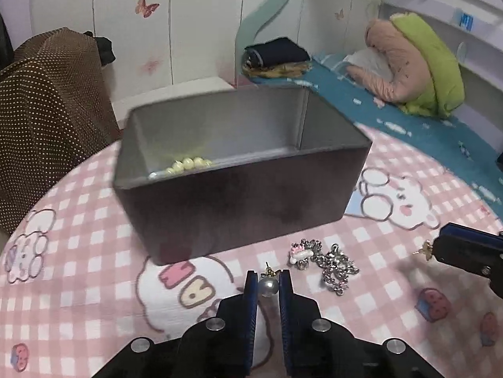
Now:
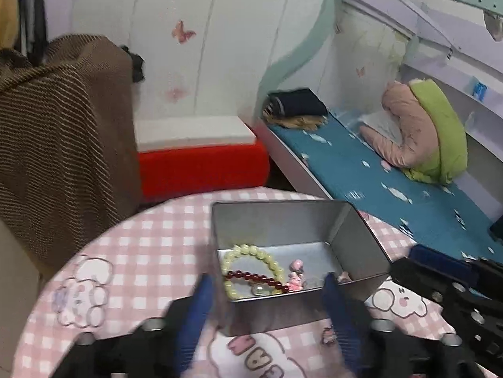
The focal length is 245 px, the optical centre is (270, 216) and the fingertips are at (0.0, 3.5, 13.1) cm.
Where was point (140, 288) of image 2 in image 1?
[77, 227]
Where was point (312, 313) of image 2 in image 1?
[275, 227]
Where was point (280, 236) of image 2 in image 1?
[233, 143]
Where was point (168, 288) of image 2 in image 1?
[102, 221]
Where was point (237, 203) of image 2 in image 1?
[160, 104]
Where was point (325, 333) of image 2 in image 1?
[293, 250]
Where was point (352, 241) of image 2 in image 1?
[318, 128]
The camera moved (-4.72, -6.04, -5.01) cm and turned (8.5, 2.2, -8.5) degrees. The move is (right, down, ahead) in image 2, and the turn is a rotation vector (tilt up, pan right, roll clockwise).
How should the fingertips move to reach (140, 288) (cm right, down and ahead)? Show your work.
Match in image 1: (77, 227)
Lens distortion: too large to triangulate
Depth by eye ≈ 20.1 cm
Right of the camera ≈ -12.3 cm
Down from the camera ≈ 6.7 cm
Offset = (right, down, depth) − fingertips = (-12.3, 6.7, 20.1) − (0.0, 3.5, 13.1) = (-12.3, 3.2, 7.0) cm
If I closed now, would that point be between the fingertips? no
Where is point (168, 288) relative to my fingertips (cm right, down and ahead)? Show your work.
Match in image 1: (102, 221)
Lens distortion: too large to triangulate
Depth by eye ≈ 20.9 cm
Right of the camera ≈ -9.6 cm
Down from the camera ≈ 6.7 cm
Offset = (right, down, depth) − fingertips = (-9.6, 6.7, 20.9) − (0.0, 3.5, 13.1) = (-9.6, 3.2, 7.8) cm
If I closed now, would that point be between the fingertips? no
